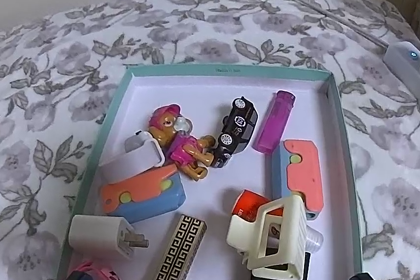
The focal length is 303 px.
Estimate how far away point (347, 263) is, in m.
0.22
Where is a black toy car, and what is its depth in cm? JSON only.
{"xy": [237, 129], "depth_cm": 25.9}
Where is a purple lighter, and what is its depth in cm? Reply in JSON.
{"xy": [276, 121], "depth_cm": 28.5}
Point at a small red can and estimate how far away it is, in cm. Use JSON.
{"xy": [250, 206], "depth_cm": 22.6}
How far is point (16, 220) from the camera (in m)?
0.26
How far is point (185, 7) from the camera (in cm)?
43.2
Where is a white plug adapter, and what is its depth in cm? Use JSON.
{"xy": [99, 237], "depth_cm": 20.5}
